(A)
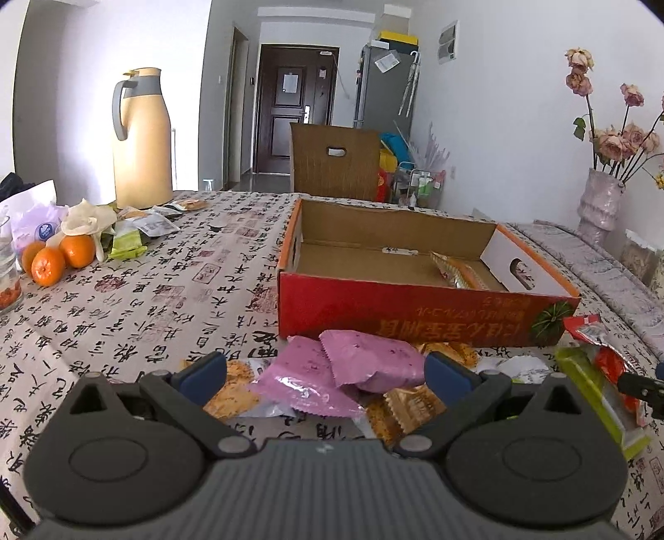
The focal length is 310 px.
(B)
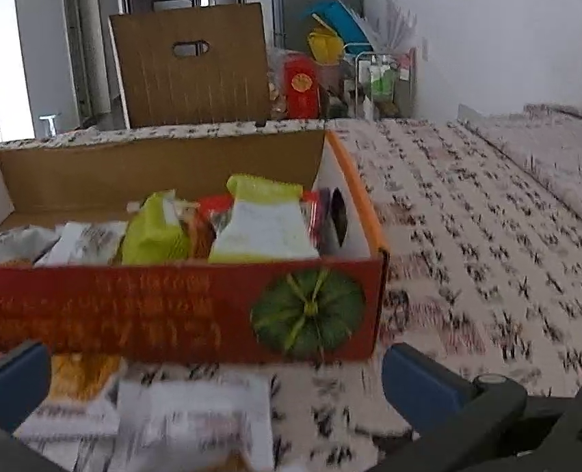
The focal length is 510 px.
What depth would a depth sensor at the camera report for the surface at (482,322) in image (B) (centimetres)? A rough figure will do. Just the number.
31

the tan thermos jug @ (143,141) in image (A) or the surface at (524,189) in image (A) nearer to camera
tan thermos jug @ (143,141) in image (A)

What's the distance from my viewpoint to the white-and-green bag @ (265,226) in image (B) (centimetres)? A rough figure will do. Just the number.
27

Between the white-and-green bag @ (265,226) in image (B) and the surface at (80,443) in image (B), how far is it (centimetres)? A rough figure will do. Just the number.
14

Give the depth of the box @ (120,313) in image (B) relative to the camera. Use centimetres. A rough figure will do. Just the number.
25

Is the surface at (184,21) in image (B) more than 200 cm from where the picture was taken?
Nope

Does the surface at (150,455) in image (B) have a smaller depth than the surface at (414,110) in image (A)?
Yep

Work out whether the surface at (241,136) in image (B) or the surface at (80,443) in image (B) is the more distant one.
surface at (241,136) in image (B)

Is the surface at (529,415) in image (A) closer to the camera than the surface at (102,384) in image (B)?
Yep

